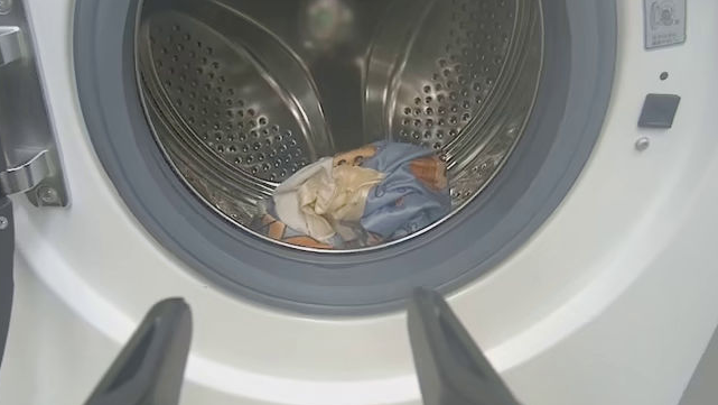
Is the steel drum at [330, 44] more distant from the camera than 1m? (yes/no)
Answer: No.
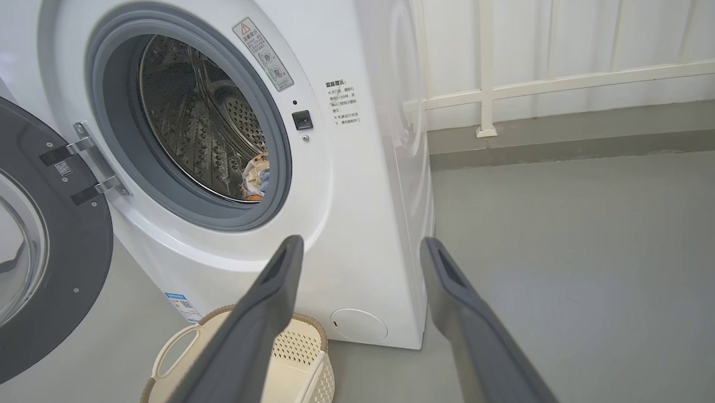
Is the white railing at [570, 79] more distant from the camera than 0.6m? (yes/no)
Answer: Yes.
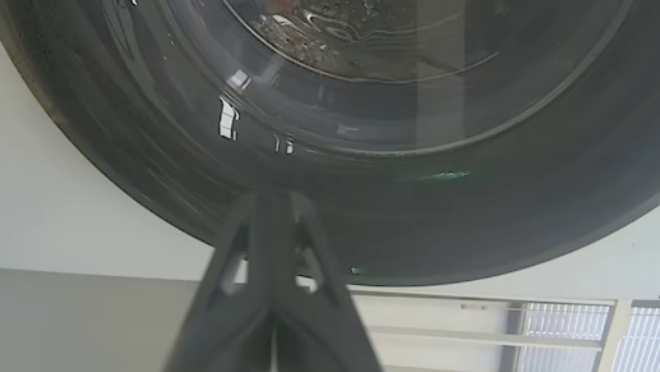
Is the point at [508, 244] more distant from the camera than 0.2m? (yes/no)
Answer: Yes.
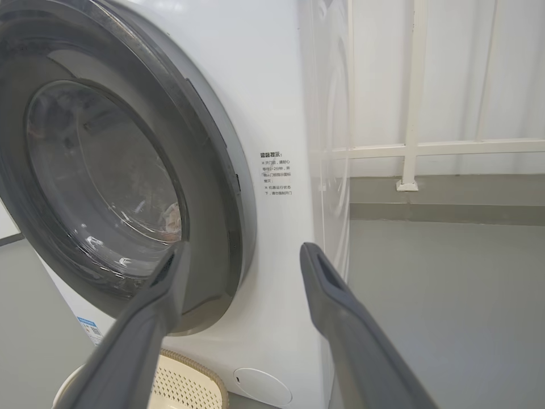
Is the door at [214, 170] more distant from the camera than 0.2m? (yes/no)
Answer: Yes.
